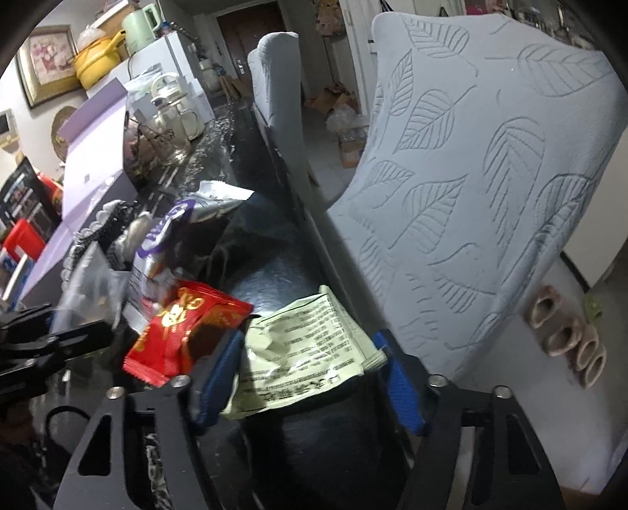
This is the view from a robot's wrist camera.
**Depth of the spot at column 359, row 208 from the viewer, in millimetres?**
~459 mm

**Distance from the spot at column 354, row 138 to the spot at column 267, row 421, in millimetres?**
~1676 mm

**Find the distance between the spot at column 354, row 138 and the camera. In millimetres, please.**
~1446 mm

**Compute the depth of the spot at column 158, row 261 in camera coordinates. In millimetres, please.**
~127 mm

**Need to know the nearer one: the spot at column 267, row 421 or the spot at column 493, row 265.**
the spot at column 267, row 421

